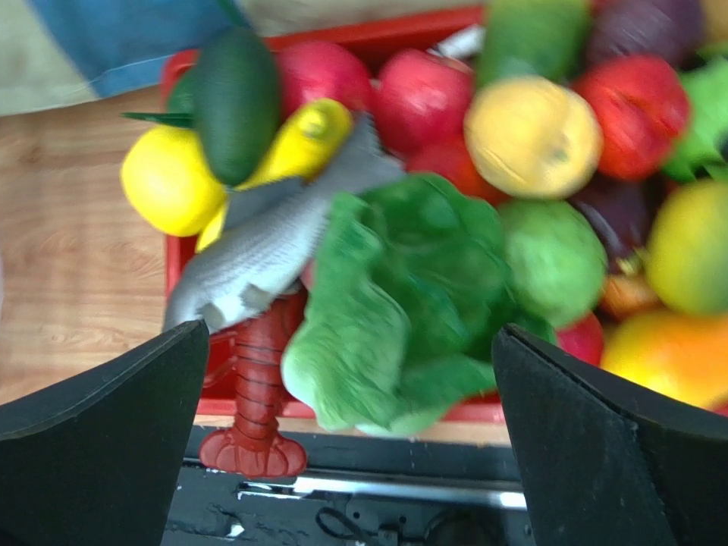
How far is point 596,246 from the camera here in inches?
10.30

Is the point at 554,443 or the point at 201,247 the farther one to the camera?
the point at 201,247

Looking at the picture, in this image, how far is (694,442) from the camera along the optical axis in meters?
0.062

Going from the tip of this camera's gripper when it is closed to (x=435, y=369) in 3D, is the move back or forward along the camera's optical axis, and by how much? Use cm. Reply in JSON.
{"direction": "forward", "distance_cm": 6.2}

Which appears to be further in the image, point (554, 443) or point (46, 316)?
point (46, 316)

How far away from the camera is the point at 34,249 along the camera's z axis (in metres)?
0.505

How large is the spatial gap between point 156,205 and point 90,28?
0.540 feet

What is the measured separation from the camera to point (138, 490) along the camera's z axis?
101 millimetres

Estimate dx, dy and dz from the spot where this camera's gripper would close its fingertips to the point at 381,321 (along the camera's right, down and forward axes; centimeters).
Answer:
(1.3, 0.4, 5.8)

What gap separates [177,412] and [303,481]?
1.168 feet

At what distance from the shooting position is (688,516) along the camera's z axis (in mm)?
64

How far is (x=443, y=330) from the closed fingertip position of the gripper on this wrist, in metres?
0.075

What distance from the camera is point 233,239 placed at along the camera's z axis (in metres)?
0.319

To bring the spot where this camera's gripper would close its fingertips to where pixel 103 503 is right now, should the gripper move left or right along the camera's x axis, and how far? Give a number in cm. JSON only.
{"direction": "left", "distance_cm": 4.2}

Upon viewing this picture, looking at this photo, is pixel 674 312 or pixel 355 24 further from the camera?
pixel 355 24

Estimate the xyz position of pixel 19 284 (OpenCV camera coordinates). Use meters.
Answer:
(-0.370, 0.012, 0.508)

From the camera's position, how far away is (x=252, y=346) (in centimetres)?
34.3

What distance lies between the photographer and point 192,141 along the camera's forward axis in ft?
1.059

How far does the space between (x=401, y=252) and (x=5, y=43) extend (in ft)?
1.259

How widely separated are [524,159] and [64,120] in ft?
1.593

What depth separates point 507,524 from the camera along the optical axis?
1.309 feet

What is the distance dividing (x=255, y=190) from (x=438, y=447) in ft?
0.901

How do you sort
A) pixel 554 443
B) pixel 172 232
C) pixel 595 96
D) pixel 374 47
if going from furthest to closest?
1. pixel 374 47
2. pixel 172 232
3. pixel 595 96
4. pixel 554 443

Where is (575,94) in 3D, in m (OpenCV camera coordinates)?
(0.102, -0.087, 0.238)

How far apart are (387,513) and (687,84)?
380 millimetres

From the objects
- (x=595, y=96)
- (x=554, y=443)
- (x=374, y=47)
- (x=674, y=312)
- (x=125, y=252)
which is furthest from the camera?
(x=125, y=252)

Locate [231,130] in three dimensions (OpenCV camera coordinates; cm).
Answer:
(-8.0, -8.7, 29.2)
